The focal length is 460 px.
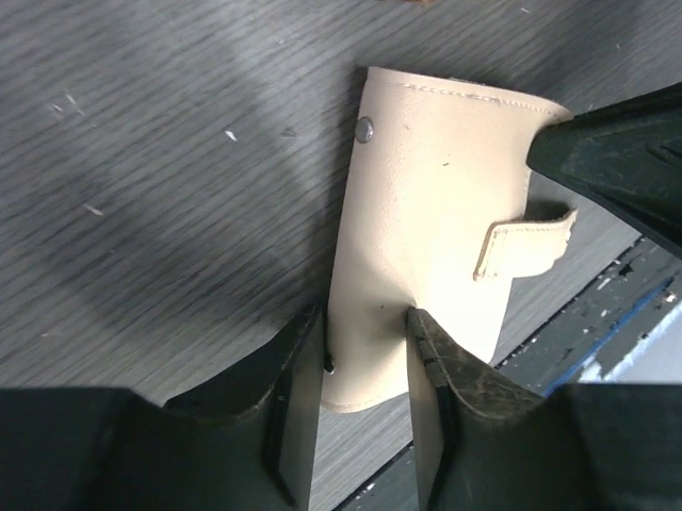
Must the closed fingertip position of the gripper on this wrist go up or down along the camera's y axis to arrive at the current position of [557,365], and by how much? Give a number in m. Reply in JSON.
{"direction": "down", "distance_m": 0.048}

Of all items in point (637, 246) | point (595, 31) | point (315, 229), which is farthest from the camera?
point (637, 246)

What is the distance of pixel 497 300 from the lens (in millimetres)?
174

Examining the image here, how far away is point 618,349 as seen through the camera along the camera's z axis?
1.002 feet

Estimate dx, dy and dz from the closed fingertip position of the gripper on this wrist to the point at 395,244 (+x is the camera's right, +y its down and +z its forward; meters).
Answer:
(0.010, -0.022, -0.014)

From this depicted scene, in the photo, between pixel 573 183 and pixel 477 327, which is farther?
pixel 477 327

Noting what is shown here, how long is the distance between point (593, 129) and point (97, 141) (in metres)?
0.13

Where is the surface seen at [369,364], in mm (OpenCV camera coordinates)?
(10, 36, 150)

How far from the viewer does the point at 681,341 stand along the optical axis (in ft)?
1.24

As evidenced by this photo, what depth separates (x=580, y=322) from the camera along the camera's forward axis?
0.26 metres

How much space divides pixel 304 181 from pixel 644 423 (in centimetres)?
10.7

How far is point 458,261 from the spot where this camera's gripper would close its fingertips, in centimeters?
3.7

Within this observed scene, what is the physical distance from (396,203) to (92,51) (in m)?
0.08

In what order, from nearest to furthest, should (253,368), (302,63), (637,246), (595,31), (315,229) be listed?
(253,368)
(302,63)
(315,229)
(595,31)
(637,246)

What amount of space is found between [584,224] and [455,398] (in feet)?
0.58

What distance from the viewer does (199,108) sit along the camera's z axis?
10.6 cm

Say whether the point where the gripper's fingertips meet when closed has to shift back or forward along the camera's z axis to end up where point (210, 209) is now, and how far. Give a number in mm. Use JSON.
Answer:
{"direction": "back", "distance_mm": 31}

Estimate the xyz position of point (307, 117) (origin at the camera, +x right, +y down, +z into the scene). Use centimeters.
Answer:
(-0.8, -3.6, 12.0)

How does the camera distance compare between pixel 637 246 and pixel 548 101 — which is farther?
pixel 637 246

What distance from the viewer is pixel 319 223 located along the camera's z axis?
137 mm

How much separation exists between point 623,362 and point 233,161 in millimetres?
328

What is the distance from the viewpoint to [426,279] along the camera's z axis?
146 millimetres

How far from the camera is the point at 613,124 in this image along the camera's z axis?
13.2 cm

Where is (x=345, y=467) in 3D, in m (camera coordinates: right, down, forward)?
(0.002, 0.094, 0.203)

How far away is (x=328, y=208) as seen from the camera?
13.6 cm

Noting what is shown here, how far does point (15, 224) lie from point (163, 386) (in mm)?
60
